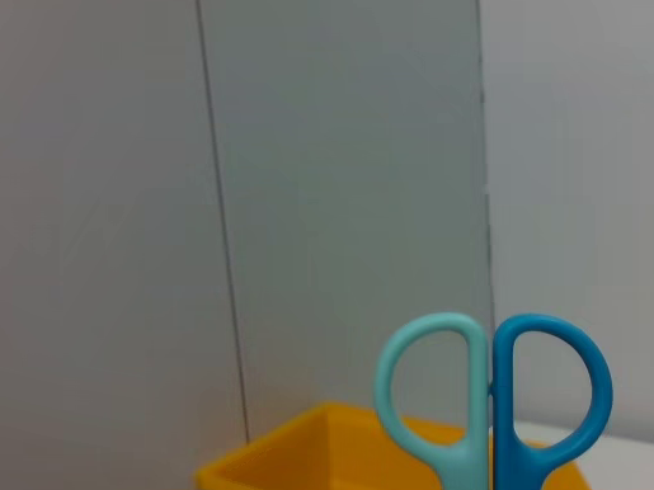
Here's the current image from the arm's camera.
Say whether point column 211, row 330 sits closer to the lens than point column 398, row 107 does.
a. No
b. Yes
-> b
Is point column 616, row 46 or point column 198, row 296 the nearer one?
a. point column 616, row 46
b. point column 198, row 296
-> b
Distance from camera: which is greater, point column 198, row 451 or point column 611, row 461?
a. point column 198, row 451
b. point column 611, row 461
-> b
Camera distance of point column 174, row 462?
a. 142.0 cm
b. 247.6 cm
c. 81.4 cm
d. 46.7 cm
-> d
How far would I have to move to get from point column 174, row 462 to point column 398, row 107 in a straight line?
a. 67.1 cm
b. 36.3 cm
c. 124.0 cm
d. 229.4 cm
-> b
